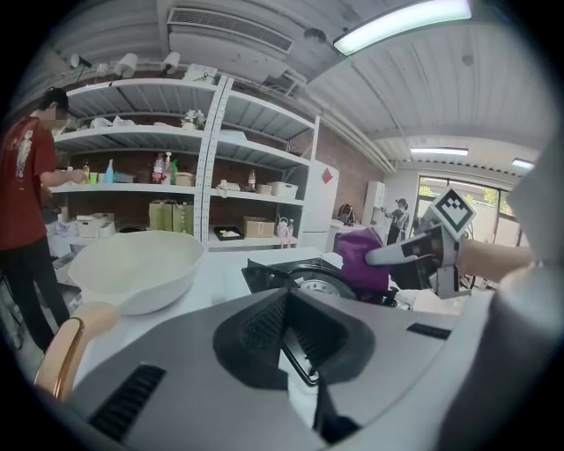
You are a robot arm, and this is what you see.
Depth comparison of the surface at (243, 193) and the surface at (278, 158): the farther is the surface at (278, 158).
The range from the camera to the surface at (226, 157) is 1.41 m.
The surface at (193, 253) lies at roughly 0.32 m from the camera.
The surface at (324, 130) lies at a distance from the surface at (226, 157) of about 1.91 m.
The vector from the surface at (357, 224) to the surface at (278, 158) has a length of 2.40 m.
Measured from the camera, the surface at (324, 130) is 2.15 m away.
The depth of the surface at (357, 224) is 2.82 m.
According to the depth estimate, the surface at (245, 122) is 1.32 m from the camera.
